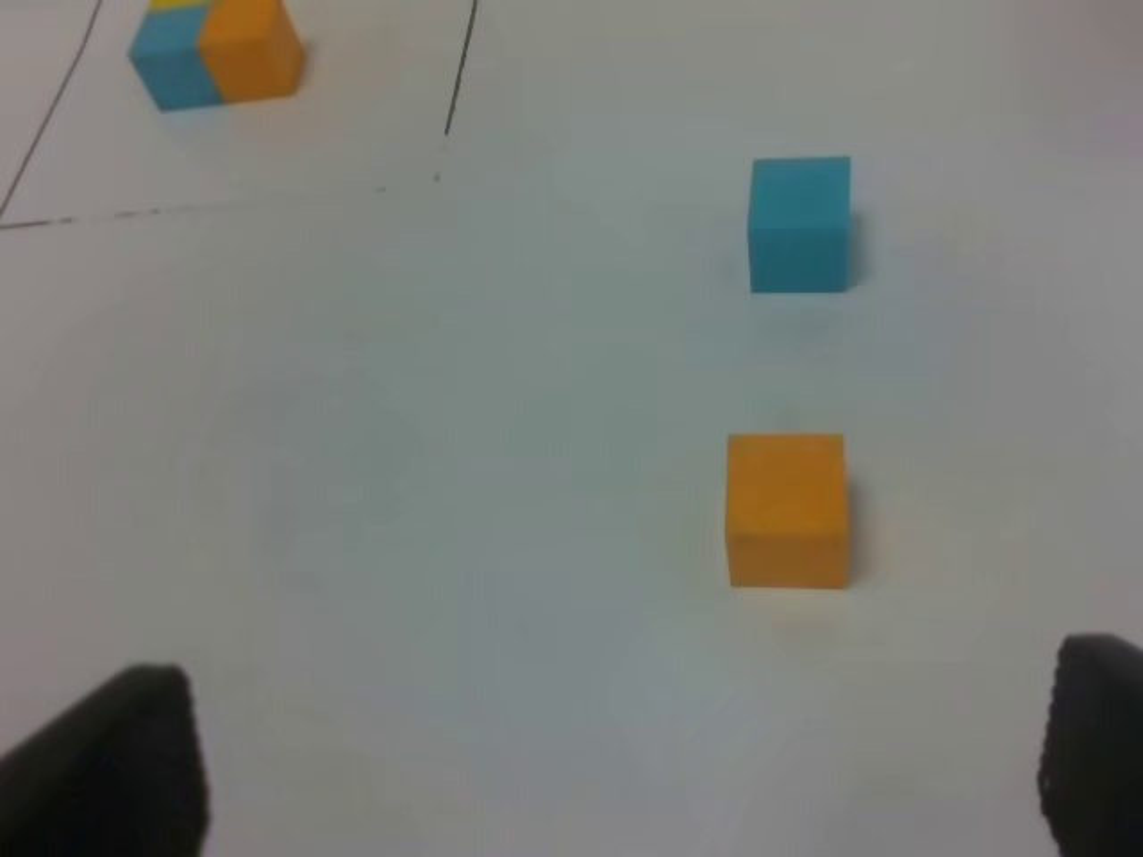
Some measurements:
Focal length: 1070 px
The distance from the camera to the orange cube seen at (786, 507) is 360 mm.
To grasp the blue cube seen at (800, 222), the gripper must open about 41 mm.
